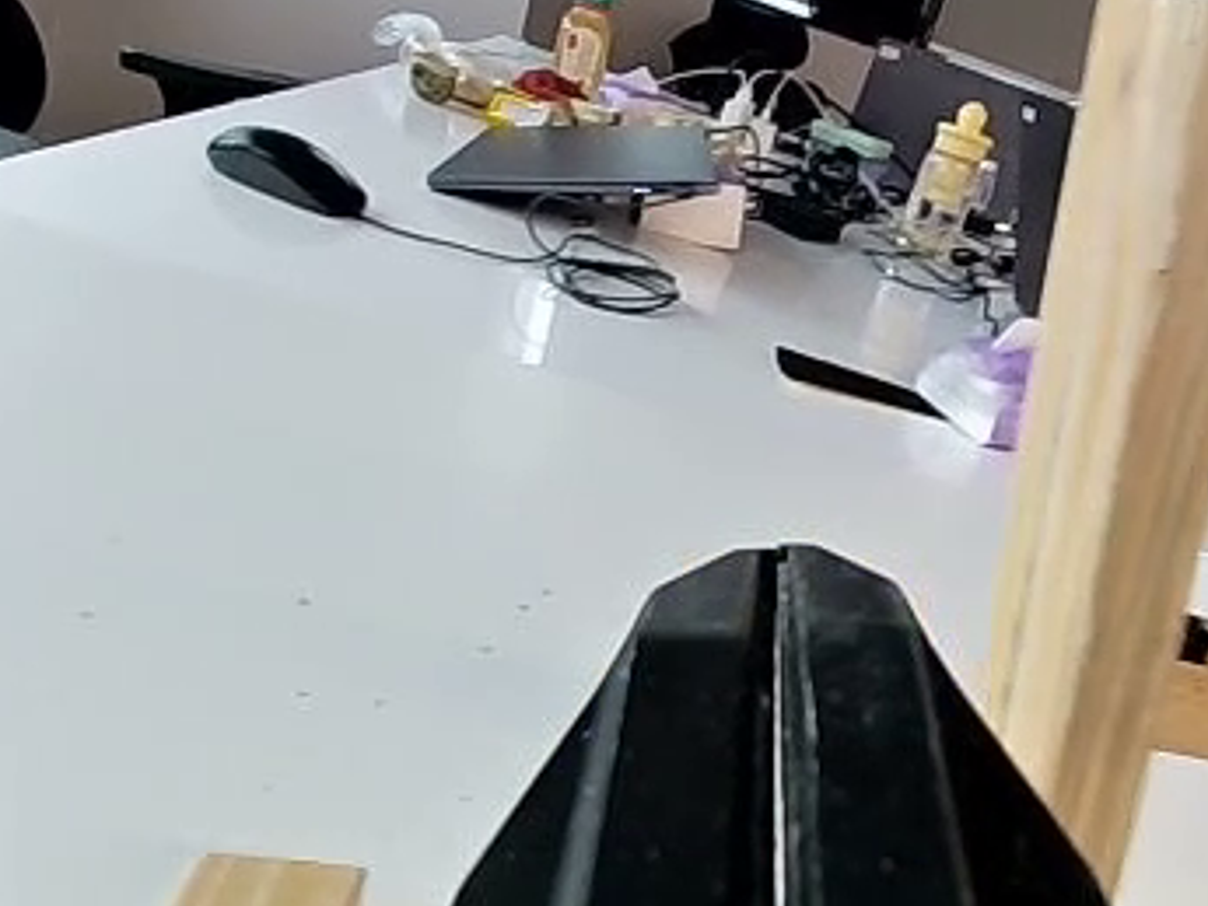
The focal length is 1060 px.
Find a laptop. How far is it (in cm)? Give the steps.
Position in the image: (512, 166)
Edges: (442, 167), (711, 159)
Apparent size = √((711 - 442)² + (167 - 159)²) = 269 px
Real size ≈ 23.6 cm
Distance from the camera = focal length × real size / apparent size = 1060 × 23.6 / 269 = 93.0 cm
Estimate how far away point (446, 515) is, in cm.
41.1
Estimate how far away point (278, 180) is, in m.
0.701
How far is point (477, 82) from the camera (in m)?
1.206
